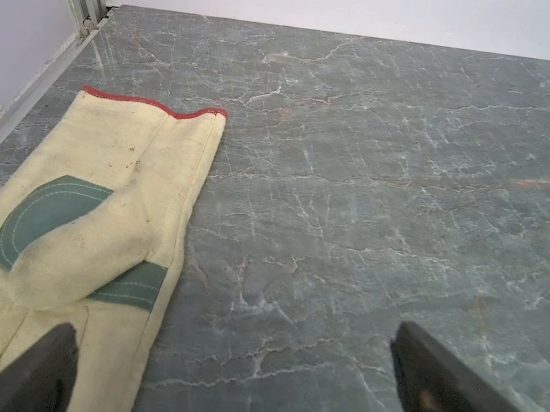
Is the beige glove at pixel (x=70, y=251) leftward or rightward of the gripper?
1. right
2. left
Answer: 2
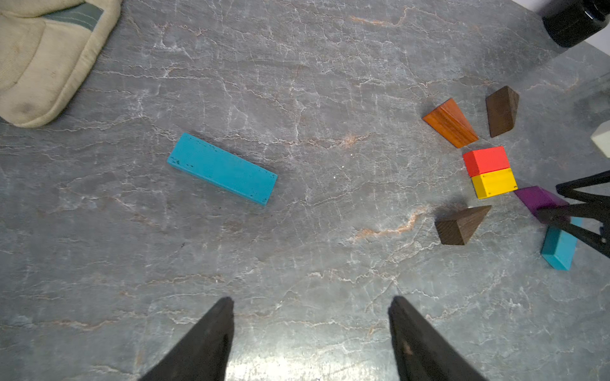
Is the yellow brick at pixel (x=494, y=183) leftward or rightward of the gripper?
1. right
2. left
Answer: 1
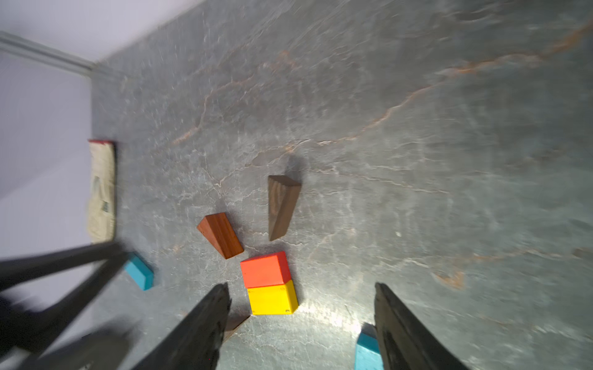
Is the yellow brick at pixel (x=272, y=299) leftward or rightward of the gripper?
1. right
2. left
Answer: 2
